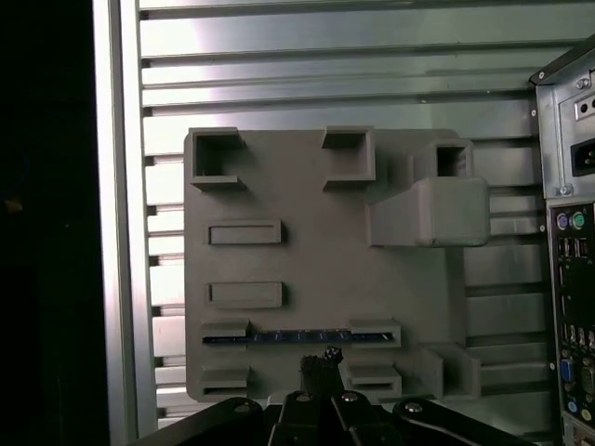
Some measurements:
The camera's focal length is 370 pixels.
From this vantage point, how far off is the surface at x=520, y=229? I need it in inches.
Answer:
about 11.6 in
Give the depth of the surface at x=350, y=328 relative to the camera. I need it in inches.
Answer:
about 10.7 in
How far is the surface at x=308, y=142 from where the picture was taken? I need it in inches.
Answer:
about 11.3 in
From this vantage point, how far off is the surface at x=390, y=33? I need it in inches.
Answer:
about 11.7 in
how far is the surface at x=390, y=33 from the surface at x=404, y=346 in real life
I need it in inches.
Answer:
about 9.8 in
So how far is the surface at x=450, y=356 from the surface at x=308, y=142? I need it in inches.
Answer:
about 7.6 in
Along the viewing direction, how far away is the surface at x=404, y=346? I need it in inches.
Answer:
about 11.2 in
